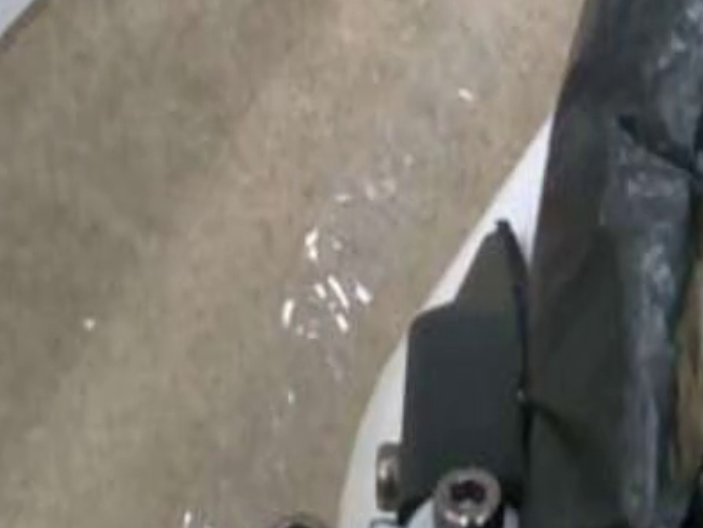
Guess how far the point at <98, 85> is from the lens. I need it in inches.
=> 21.5
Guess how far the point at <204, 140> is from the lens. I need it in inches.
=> 21.4
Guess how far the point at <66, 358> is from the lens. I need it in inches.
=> 19.0
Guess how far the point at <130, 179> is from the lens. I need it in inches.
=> 20.8
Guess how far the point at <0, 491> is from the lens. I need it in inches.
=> 17.9
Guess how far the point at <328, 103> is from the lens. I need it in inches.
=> 22.4
